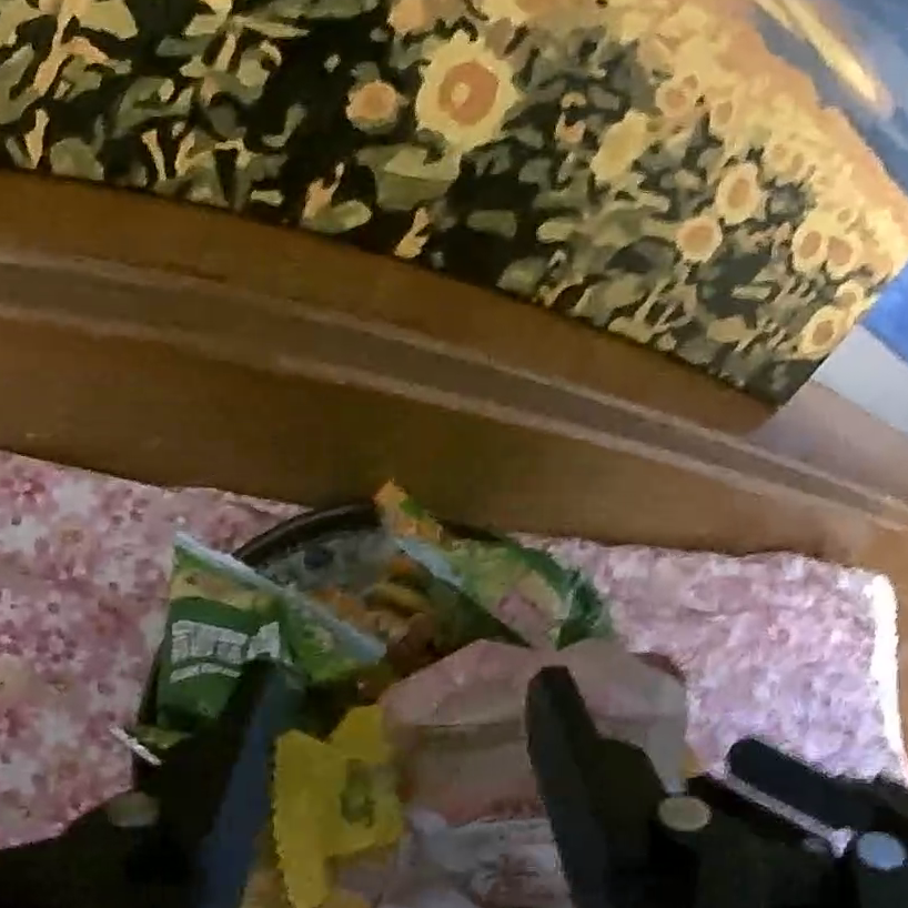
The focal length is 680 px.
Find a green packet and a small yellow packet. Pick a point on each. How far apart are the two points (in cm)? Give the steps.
Green packet: at (229, 617), depth ≈ 15.0 cm
Small yellow packet: at (333, 787), depth ≈ 13.7 cm
Gap across the image ≈ 4.3 cm
Depth gap = 15.0 - 13.7 = 1.3 cm
Total distance = sqrt(gap across the image^2 + depth gap^2) = sqrt(4.3^2 + 1.3^2) = 4.5 cm
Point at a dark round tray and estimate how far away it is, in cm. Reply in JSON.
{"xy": [321, 542], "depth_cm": 20.3}
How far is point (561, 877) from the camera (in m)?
0.140
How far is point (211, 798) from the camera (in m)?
0.080
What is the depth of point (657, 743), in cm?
12.7
